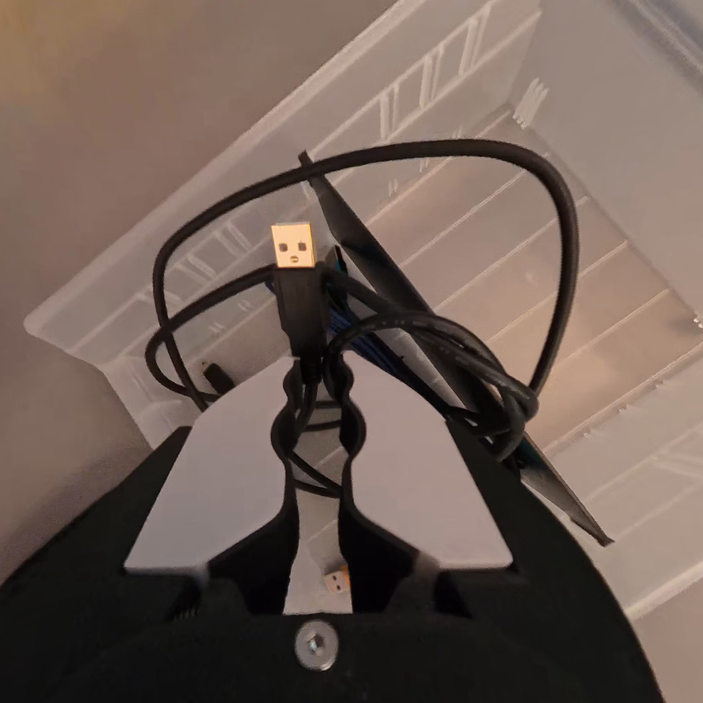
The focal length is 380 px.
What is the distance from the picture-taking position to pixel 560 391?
228 mm

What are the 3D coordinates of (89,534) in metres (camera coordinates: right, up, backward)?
(-0.048, -0.033, -0.062)

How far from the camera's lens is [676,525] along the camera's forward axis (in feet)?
0.455

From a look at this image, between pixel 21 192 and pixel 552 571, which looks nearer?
pixel 552 571

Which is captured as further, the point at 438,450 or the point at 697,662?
the point at 697,662

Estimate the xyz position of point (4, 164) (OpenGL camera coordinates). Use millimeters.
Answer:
(-258, 136, -271)

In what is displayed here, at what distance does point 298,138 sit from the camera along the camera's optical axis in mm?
160

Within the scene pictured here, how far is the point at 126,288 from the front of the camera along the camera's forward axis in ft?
0.532

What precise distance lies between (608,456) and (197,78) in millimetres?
342

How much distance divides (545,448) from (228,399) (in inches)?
7.74

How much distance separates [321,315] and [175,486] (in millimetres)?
73

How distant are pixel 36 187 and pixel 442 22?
284 millimetres

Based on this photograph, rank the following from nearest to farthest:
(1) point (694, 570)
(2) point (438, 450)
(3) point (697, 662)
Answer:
1. (2) point (438, 450)
2. (1) point (694, 570)
3. (3) point (697, 662)

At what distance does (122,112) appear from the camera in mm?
269

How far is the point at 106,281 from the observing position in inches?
5.97

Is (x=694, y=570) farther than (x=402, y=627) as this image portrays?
Yes

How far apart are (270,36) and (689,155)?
26.2 cm

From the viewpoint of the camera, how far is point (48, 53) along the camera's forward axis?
278mm

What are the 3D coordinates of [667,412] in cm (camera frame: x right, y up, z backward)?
(15.6, -3.2, -20.0)

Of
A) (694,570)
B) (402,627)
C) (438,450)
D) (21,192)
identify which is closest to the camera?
(402,627)

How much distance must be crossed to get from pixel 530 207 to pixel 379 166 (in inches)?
3.80

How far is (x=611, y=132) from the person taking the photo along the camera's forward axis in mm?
231

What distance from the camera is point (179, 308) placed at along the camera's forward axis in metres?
0.196
